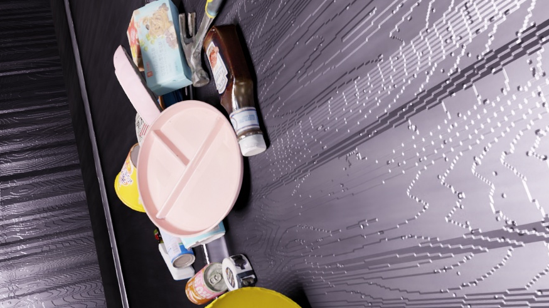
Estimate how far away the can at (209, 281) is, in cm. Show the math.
Opposite edges: (186, 295), (222, 273)
Physical span parallel to the image plane ≈ 8.1 cm
Span in the image = √((222 − 186)² + (295 − 273)²) = 42 px
Focal length ≈ 580 px
Distance = focal length × physical span / span in the image = 580 × 8.1 / 42 = 111.9 cm
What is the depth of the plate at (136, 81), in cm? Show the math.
Opposite edges: (114, 53), (155, 120)
Physical span parallel to the image plane ≈ 14.9 cm
Span in the image = √((155 − 114)² + (120 − 53)²) = 79 px
Distance = focal length × physical span / span in the image = 580 × 14.9 / 79 = 109.4 cm
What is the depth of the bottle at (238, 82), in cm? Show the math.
Opposite edges: (215, 25), (256, 154)
Physical span parallel to the image plane ≈ 19.9 cm
Span in the image = √((256 − 215)² + (154 − 25)²) = 135 px
Distance = focal length × physical span / span in the image = 580 × 19.9 / 135 = 85.5 cm
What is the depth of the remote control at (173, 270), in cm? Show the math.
Opposite edges: (162, 242), (181, 280)
Physical span parallel to the image plane ≈ 9.7 cm
Span in the image = √((181 − 162)² + (280 − 242)²) = 42 px
Distance = focal length × physical span / span in the image = 580 × 9.7 / 42 = 134.0 cm
